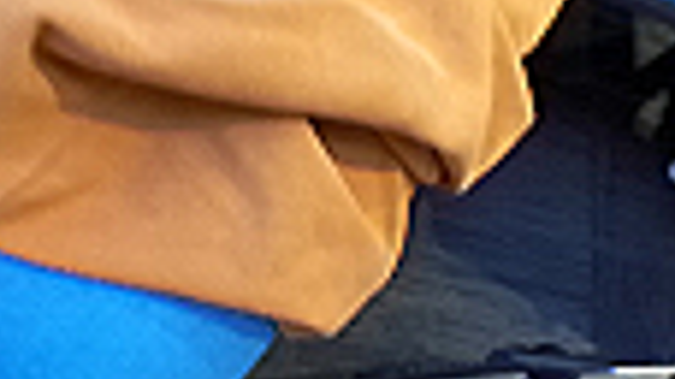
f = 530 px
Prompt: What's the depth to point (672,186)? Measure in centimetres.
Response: 117 centimeters

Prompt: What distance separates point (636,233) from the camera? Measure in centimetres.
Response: 111 centimeters

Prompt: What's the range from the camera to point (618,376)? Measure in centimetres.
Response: 63 centimeters

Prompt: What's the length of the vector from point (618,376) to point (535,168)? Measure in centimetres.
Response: 50 centimeters

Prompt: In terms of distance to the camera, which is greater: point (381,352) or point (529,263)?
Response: Point (529,263)

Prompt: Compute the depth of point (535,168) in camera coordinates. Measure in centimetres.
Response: 106 centimeters

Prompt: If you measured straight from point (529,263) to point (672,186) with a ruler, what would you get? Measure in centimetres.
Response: 41 centimeters

